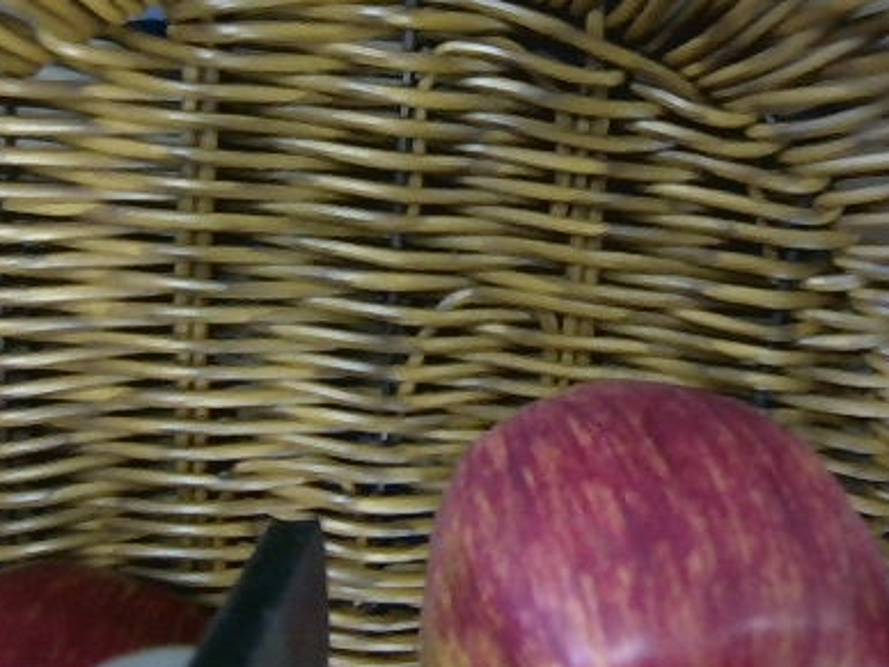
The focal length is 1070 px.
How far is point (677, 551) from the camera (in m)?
0.141
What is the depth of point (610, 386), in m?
0.176
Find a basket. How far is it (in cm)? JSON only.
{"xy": [321, 69], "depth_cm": 17.7}
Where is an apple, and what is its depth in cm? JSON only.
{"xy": [658, 578], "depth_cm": 13.9}
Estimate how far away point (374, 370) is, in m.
0.193
